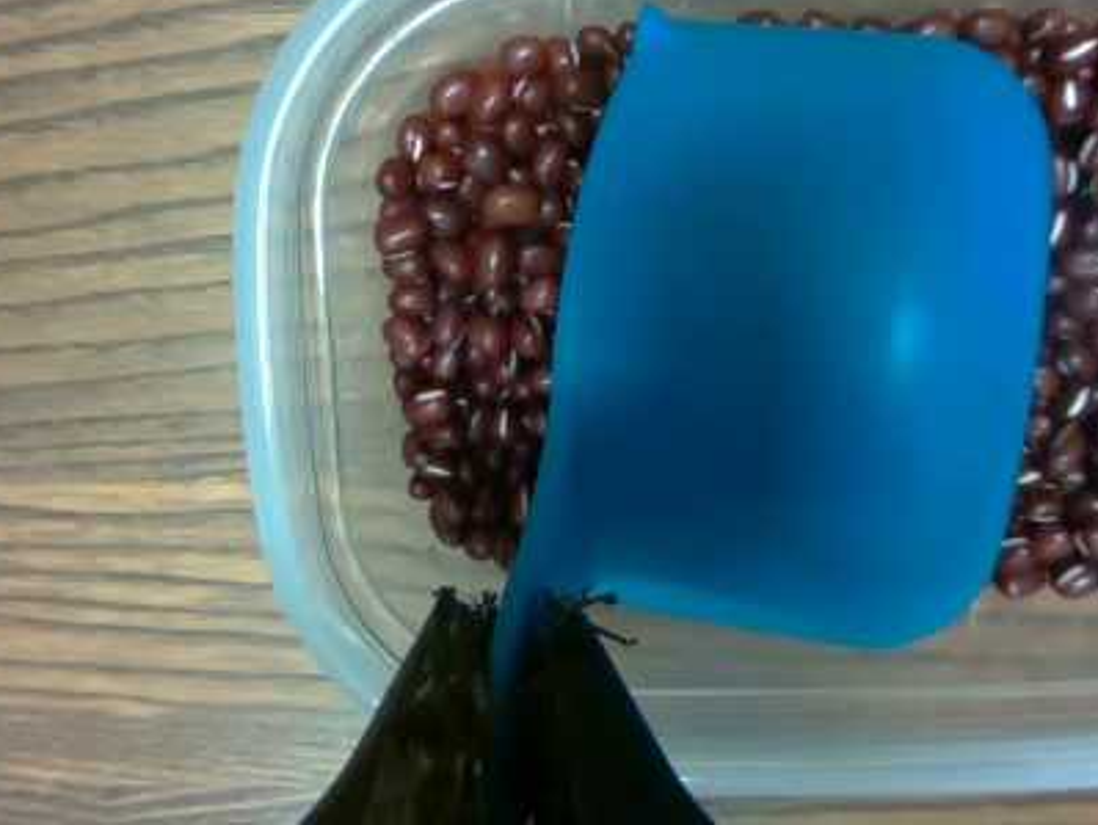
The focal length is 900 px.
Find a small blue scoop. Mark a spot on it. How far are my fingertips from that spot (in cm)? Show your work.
Where the fingertips would meet: at (529, 653), depth ≈ 9.5 cm
Small blue scoop: at (798, 329), depth ≈ 11.3 cm
Forward = object depth - fingertip depth = 11.3 - 9.5 = 1.8 cm
Right of the fingertips ≈ 3.4 cm
Down from the fingertips ≈ -3.4 cm
Total distance = √(forward² + right² + down²) = √(1.8² + 3.4² + (-3.4)²) = 5.1 cm
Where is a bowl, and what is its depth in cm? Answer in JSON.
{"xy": [1069, 696], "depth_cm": 19.0}
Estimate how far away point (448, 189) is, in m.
0.148
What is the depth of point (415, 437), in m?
0.149
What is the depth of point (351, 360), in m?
0.185
